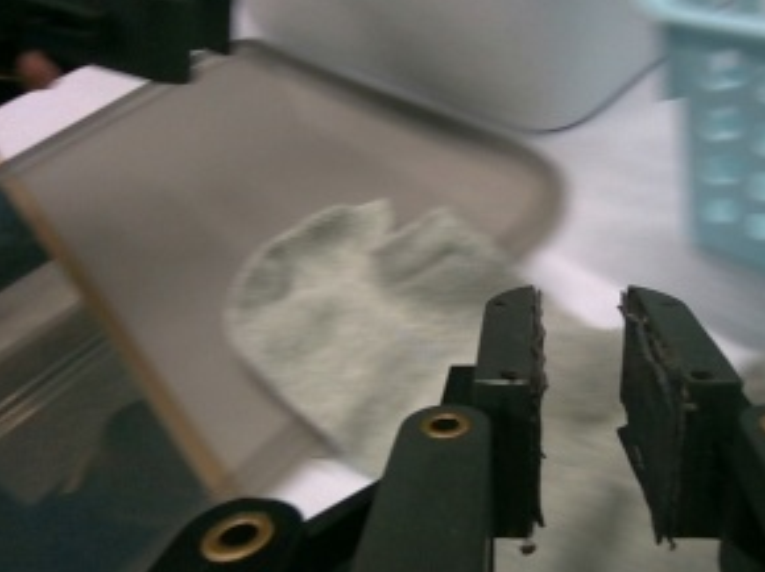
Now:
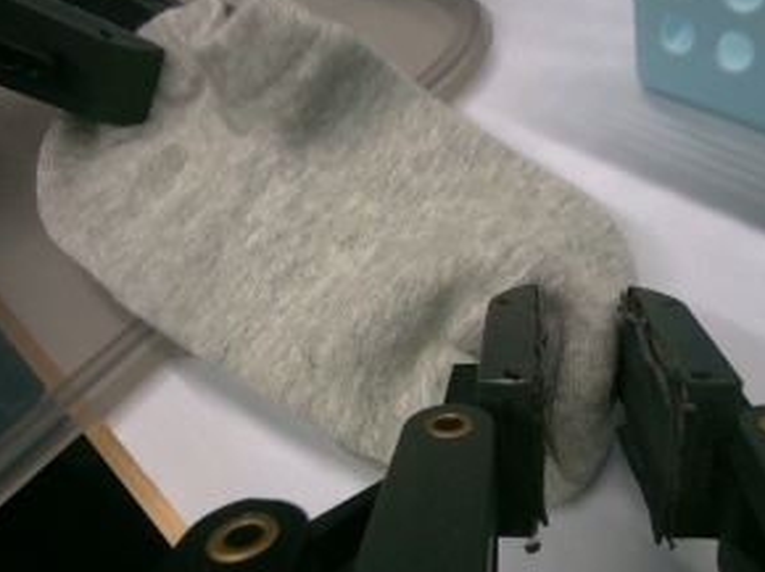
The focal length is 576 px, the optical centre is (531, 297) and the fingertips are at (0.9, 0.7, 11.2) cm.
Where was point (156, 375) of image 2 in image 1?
[301, 471]
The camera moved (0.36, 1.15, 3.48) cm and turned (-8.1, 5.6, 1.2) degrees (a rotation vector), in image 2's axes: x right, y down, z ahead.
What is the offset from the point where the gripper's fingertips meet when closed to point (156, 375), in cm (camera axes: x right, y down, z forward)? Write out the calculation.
In image 1: (301, 471)
Lens distortion: small
Corrected for the turn = (301, 471) rotated by (8.1, -5.6, -1.2) degrees = (245, 396)
Disparity in x = 245 - 156 = 89 px
Pixels from centre = 245 - 531 = -286 px
Depth = (focal length * move right - pixels from centre * move ahead) / disparity = (576 * 0.36 - (-286) * 3.48) / 89 = (207.36 - (-995.28)) / 89 = 1202.64 / 89 = 13.5 cm
Right of the camera = (x - centre x) * depth / focal length = (156 - 531) * 13.5 / 576 = -8.8 cm
Down from the camera = (y - centre y) * depth / focal length = (375 - 297) * 13.5 / 576 = 1.8 cm
Offset = (right, down, depth) - fingertips = (-8.8, 1.8, 13.5) - (0.9, 0.7, 11.2) = (-9.7, 1.1, 2.3) cm
Would the fingertips close on that exact spot? no
